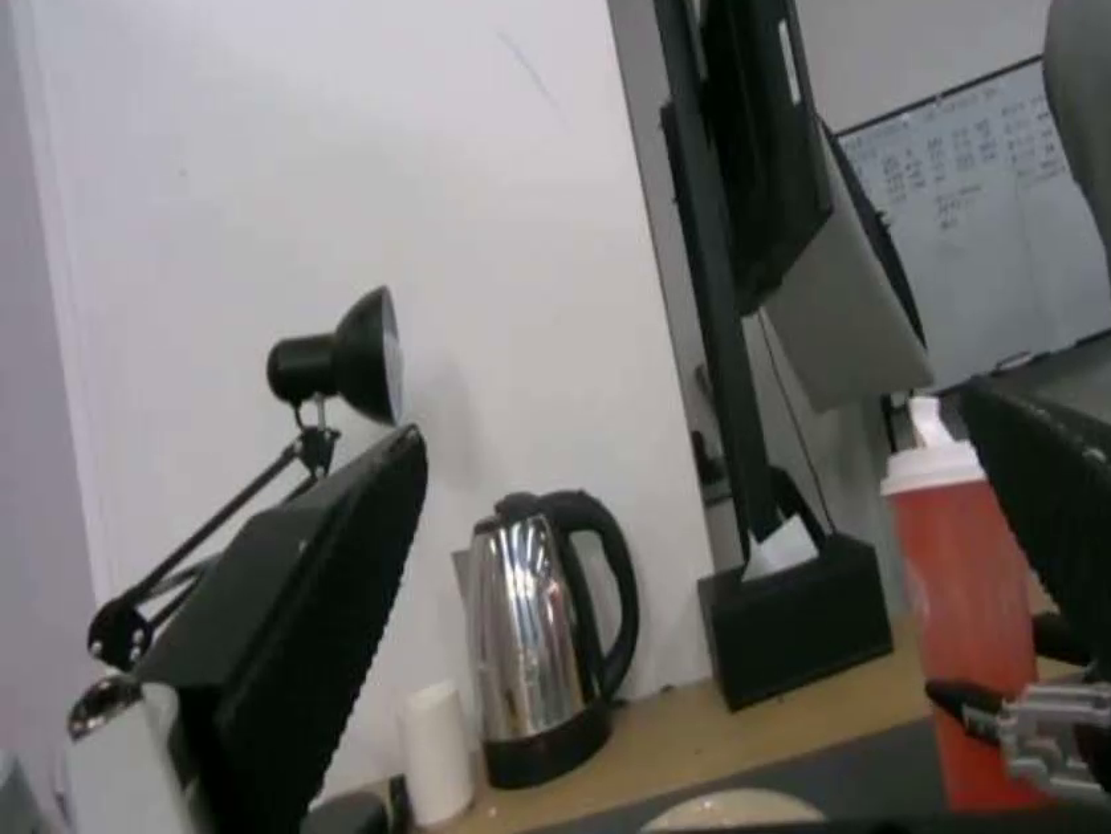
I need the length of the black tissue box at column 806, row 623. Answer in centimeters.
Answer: 20.6cm.
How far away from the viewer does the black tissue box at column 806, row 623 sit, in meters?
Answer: 0.735m.
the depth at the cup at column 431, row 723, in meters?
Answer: 0.682m.
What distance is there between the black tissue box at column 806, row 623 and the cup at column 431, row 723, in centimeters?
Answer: 41.8cm.
